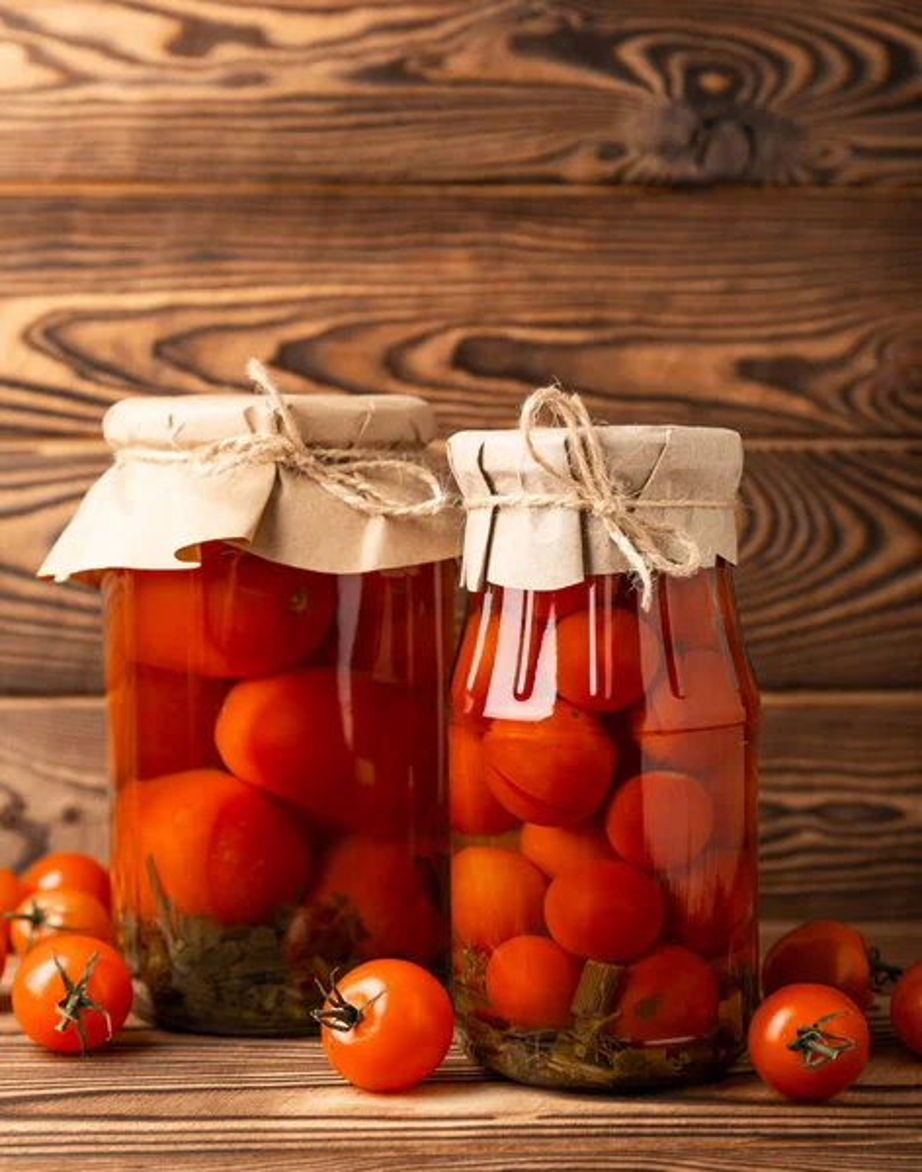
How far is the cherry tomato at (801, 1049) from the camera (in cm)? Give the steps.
Edges: (747, 1042), (869, 1042)
Real span ≈ 3.6 cm
Span in the image = 869 - 747 = 122 px
Focal length ≈ 2860 px
Depth = focal length × real span / span in the image = 2860 × 3.6 / 122 = 84.4 cm
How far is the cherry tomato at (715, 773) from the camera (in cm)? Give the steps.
Edges: (736, 724), (736, 847)
Real span ≈ 3.7 cm
Span in the image = 847 - 724 = 123 px
Depth = focal length × real span / span in the image = 2860 × 3.7 / 123 = 86.0 cm
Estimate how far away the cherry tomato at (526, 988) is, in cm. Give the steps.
Edges: (532, 935), (532, 1031)
Real span ≈ 2.8 cm
Span in the image = 1031 - 935 = 96 px
Depth = focal length × real span / span in the image = 2860 × 2.8 / 96 = 83.4 cm
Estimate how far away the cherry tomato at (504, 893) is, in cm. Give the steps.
Edges: (487, 845), (487, 953)
Real span ≈ 3.2 cm
Span in the image = 953 - 845 = 108 px
Depth = focal length × real span / span in the image = 2860 × 3.2 / 108 = 84.7 cm
